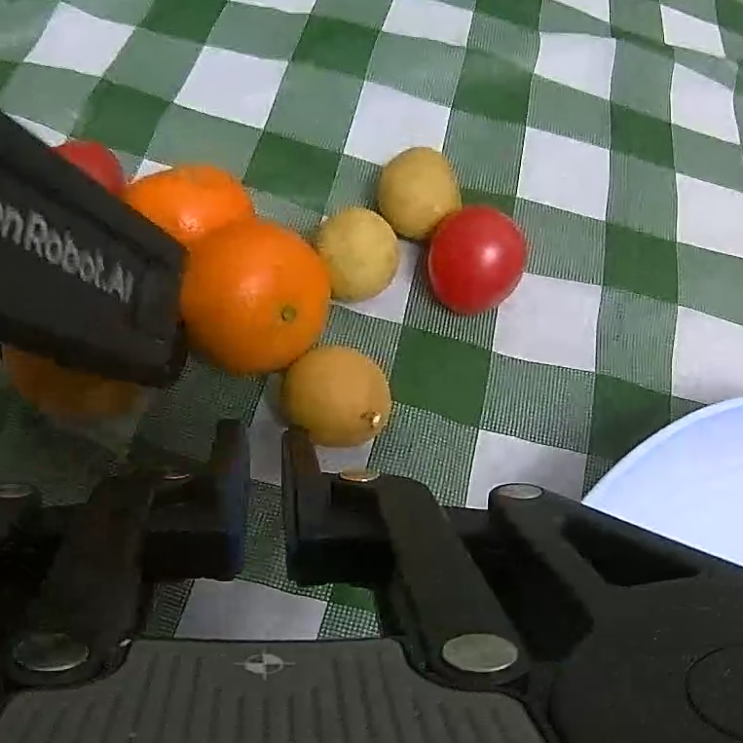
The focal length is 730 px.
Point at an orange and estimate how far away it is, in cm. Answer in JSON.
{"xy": [253, 287], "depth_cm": 16.6}
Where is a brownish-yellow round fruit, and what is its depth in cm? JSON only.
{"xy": [334, 389], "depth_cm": 17.5}
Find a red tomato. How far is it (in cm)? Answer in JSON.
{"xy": [475, 256], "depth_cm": 20.2}
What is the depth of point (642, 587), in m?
0.063
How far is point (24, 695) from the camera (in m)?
0.050
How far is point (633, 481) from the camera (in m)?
0.160
